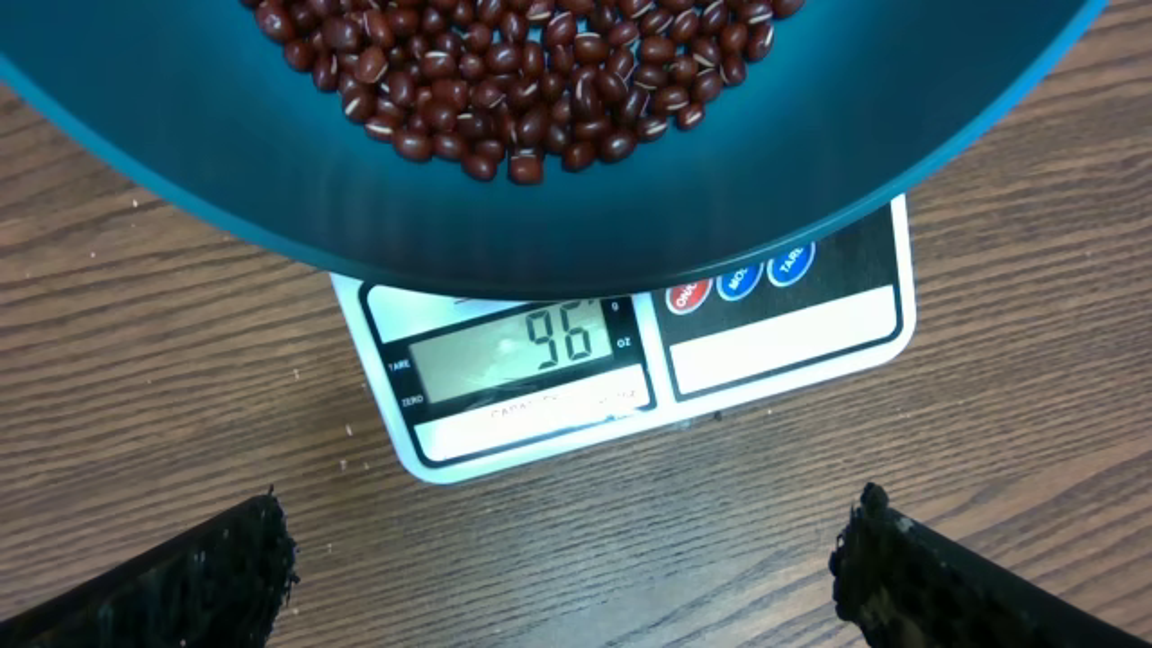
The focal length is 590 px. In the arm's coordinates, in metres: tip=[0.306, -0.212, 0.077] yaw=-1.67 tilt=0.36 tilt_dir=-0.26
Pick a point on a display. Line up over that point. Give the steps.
Display: pixel (549, 339)
Going straight down, the gripper lands at: (560, 422)
Error right in the image ≈ -0.002 m
Error up in the image ≈ 0.024 m
Image right, in the arm's axes = (cos(yaw), sin(yaw)) = (cos(-1.67), sin(-1.67)) = (-0.099, -0.995)
Image up, in the arm's axes = (-sin(yaw), cos(yaw)) = (0.995, -0.099)
Move = error right · image right + error up · image up = -0.002 · (-0.099, -0.995) + 0.024 · (0.995, -0.099) = (0.024, 0.000) m
New position = tip + move = (0.306, -0.212) + (0.024, 0.000) = (0.330, -0.212) m
Distance to move = √(0.024² + 0.000²) = 0.024 m
Lined up before moving (within 0.02 m)? 0.024 ≥ 0.02, so no
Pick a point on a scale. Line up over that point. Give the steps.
Scale: pixel (513, 380)
Going straight down, the gripper lands at: (560, 422)
Error right in the image ≈ -0.012 m
Error up in the image ≈ 0.013 m
Image right, in the arm's axes = (cos(yaw), sin(yaw)) = (cos(-1.67), sin(-1.67)) = (-0.099, -0.995)
Image up, in the arm's axes = (-sin(yaw), cos(yaw)) = (0.995, -0.099)
Move = error right · image right + error up · image up = -0.012 · (-0.099, -0.995) + 0.013 · (0.995, -0.099) = (0.014, 0.011) m
New position = tip + move = (0.306, -0.212) + (0.014, 0.011) = (0.320, -0.201) m
Distance to move = √(0.014² + 0.011²) = 0.018 m
Lined up before moving (within 0.02 m)? 0.018 < 0.02, so yes
